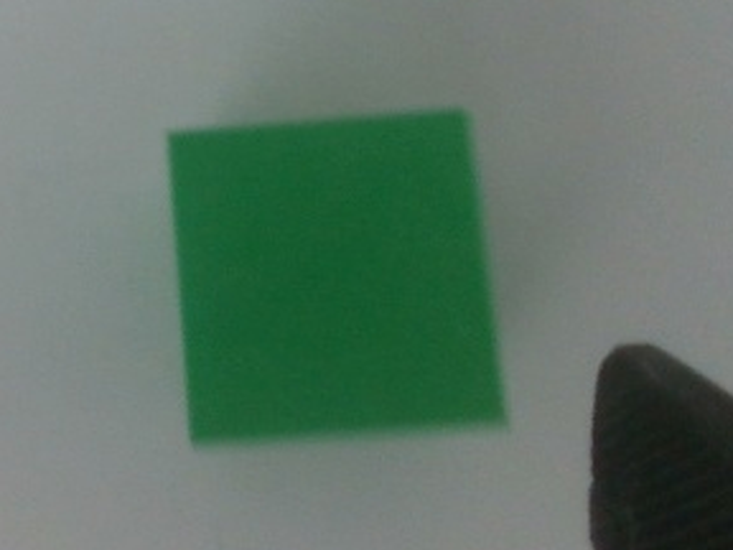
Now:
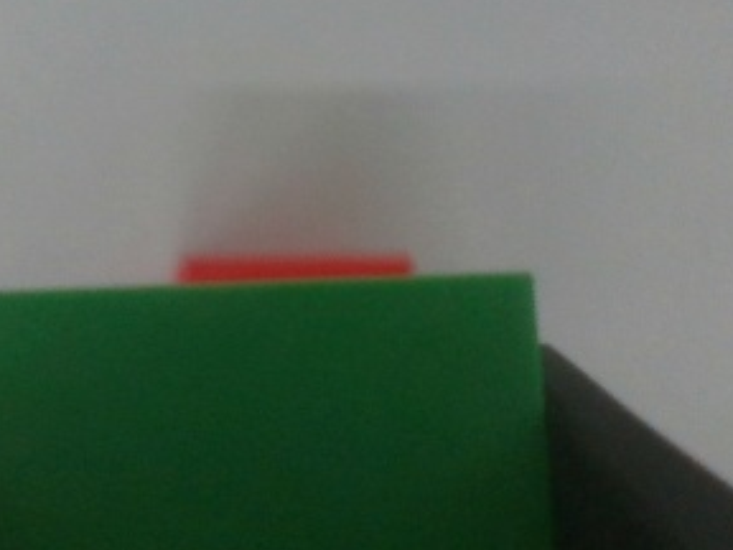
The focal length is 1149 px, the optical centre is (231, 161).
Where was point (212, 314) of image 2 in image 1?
moved
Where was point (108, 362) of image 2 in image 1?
moved
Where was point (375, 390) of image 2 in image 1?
moved
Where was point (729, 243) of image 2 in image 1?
out of view
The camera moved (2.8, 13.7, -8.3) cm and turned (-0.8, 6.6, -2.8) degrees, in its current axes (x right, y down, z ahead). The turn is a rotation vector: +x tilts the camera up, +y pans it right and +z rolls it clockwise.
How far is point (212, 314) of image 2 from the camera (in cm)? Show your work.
Match in image 1: it moved, so can't triangulate
Estimated depth ≈ 11.0 cm
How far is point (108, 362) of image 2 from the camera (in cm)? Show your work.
Match in image 1: it moved, so can't triangulate
Estimated depth ≈ 10.9 cm
